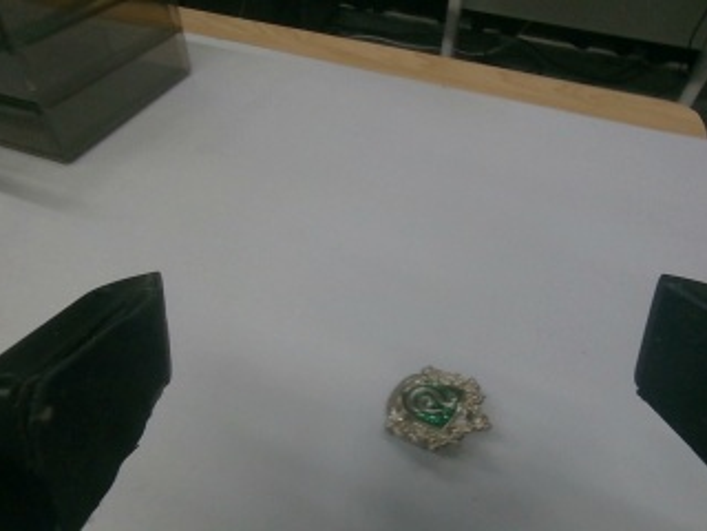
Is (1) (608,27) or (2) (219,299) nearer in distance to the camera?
(2) (219,299)

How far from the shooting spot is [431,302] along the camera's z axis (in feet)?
0.751

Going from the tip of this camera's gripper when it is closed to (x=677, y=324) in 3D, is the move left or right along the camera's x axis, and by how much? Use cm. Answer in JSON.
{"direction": "right", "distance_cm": 4.5}

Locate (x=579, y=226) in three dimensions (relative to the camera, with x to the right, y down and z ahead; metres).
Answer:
(0.127, -0.022, 0.269)

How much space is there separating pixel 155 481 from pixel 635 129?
1.199 feet

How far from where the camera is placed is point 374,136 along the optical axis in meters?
0.322

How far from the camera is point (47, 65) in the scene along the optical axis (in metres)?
0.255

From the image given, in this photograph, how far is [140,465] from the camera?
171mm

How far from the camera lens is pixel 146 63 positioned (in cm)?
32.3

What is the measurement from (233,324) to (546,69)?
6.068 ft

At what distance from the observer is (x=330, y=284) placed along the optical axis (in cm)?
23.3

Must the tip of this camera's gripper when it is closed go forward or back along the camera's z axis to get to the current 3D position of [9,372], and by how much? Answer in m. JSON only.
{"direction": "back", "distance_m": 0.056}

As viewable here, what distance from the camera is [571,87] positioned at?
0.414 meters

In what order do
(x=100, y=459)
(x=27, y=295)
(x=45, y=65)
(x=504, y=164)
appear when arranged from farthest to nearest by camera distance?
(x=504, y=164)
(x=45, y=65)
(x=27, y=295)
(x=100, y=459)

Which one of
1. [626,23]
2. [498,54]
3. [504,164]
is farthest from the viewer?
[498,54]

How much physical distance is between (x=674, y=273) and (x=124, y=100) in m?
0.344

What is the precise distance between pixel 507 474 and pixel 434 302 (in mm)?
82

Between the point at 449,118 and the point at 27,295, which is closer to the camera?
the point at 27,295

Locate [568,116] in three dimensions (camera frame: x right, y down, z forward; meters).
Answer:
(0.157, -0.109, 0.348)

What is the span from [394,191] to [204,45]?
24.1 centimetres

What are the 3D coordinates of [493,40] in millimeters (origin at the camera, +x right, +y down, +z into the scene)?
(547, -875, 1867)

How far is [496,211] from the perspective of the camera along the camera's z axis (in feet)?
0.902

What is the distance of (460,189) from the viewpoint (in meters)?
0.288

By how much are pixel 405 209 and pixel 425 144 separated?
0.220ft

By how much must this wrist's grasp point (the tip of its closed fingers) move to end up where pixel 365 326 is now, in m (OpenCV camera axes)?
(-0.003, 0.019, 0.105)

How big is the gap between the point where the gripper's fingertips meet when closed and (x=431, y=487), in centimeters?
9.4

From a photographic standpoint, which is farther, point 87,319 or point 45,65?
point 45,65
